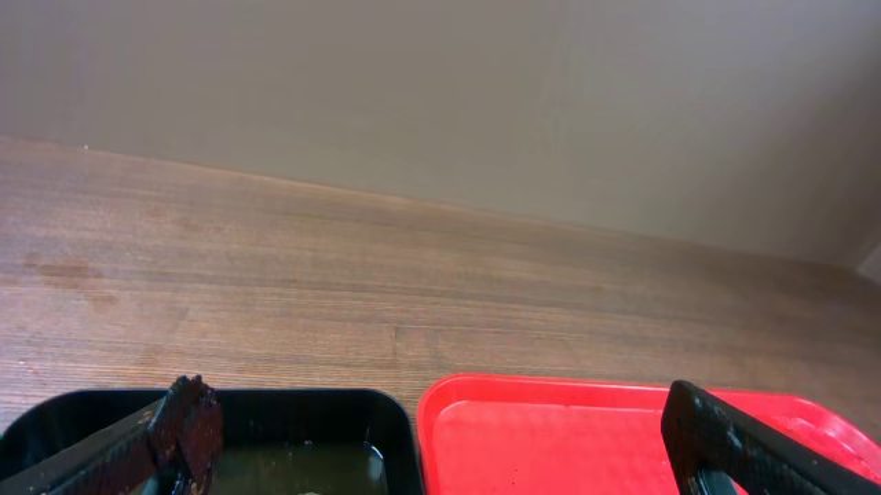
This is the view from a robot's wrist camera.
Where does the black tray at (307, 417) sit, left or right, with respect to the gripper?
Left
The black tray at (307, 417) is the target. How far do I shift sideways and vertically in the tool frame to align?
77 millimetres to the left, 131 millimetres down
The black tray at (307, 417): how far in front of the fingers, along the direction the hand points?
119 millimetres
